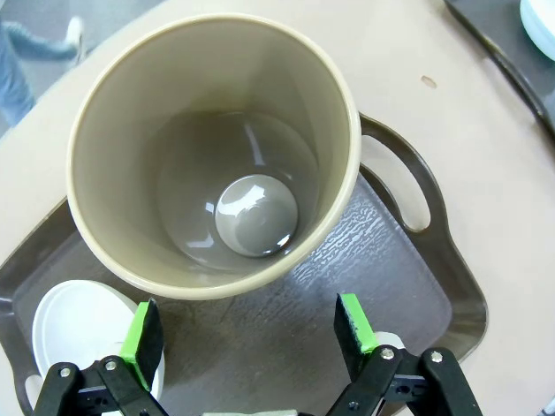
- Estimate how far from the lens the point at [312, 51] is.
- approximately 91 mm
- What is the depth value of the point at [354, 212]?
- approximately 244 mm
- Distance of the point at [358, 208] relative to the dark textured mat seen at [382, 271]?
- approximately 52 mm
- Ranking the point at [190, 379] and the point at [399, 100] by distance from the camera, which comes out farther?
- the point at [399, 100]
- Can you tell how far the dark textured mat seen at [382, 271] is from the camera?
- approximately 236 mm
